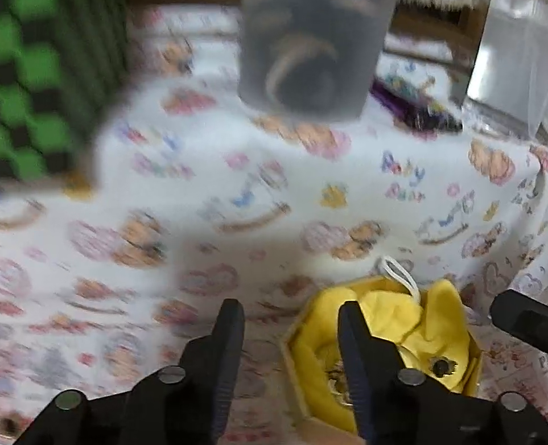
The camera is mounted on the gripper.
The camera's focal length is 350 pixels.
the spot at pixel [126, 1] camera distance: 7 inches
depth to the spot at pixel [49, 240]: 6 inches
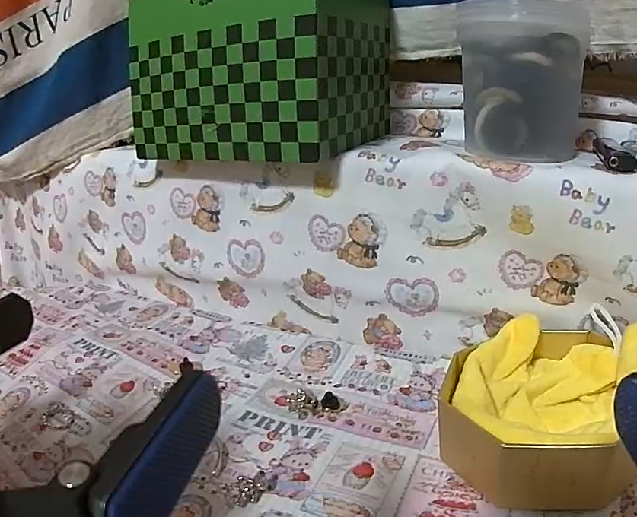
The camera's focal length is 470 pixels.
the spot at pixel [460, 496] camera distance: 8 inches
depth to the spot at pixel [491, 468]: 7 inches
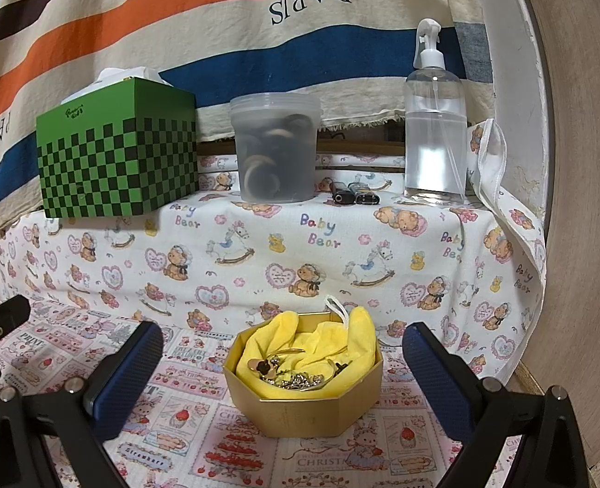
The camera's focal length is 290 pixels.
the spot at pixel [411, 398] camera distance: 8 inches
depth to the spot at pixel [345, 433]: 7 inches
